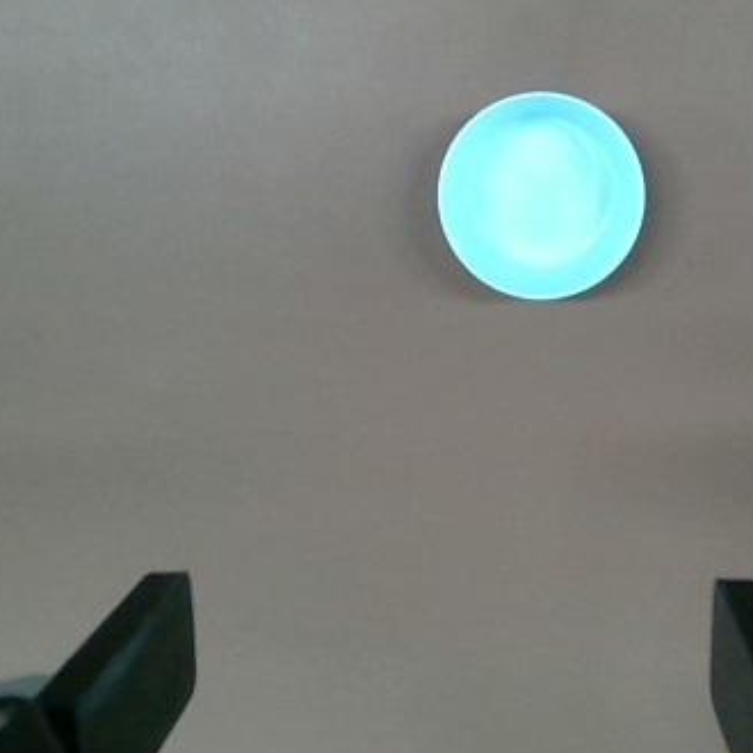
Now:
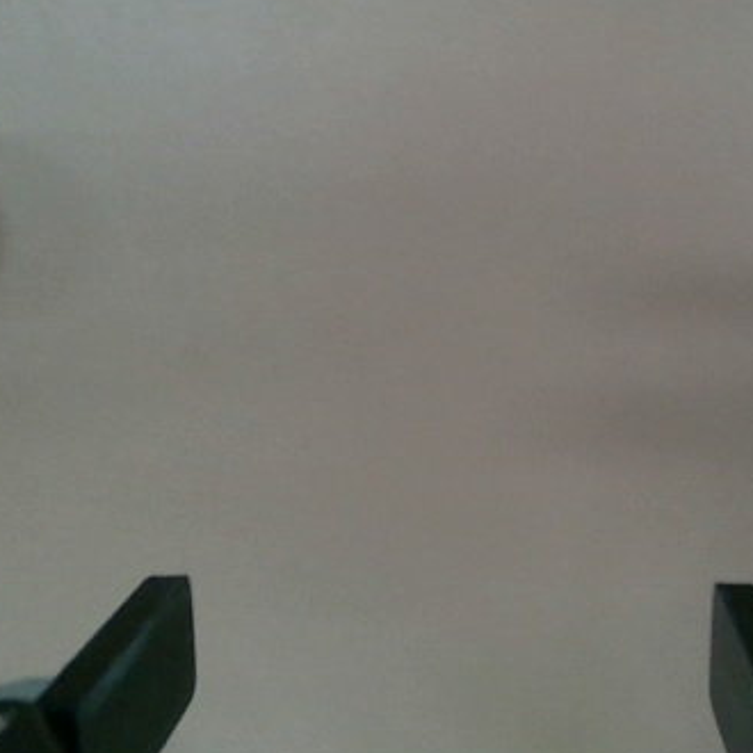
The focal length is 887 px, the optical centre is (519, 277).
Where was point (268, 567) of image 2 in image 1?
[245, 613]
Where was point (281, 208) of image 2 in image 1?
[241, 249]
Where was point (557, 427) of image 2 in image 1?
[528, 460]
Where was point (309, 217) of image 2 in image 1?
[268, 257]
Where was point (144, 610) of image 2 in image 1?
on the gripper
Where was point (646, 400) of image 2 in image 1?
[618, 429]
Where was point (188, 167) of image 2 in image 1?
[150, 213]
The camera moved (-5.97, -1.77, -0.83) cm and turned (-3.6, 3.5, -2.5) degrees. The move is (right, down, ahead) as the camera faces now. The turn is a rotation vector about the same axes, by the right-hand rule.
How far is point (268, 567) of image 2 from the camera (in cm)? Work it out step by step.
Match in image 1: (245, 613)
Lens distortion: small
With the camera's turn undone = (245, 613) rotated by (3.6, -3.5, 2.5) degrees = (178, 544)
Disparity in x = 178 − 268 = -90 px
Pixels from centre = 178 − 519 = -341 px
Depth = (focal length × move right − pixels from centre × move ahead) ÷ disparity = (887 × (-5.97) − (-341) × (-0.83)) ÷ (-90) = (-5295.39 − 283.03) ÷ (-90) = -5578.42 ÷ (-90) = 62.0 cm
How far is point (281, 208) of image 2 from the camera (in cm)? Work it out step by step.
Match in image 1: (241, 249)
Lens distortion: small
With the camera's turn undone = (241, 249) rotated by (3.6, -3.5, 2.5) degrees = (182, 178)
Disparity in x = 182 − 281 = -99 px
Pixels from centre = 182 − 519 = -337 px
Depth = (focal length × move right − pixels from centre × move ahead) ÷ disparity = (887 × (-5.97) − (-337) × (-0.83)) ÷ (-99) = (-5295.39 − 279.71) ÷ (-99) = -5575.1 ÷ (-99) = 56.3 cm
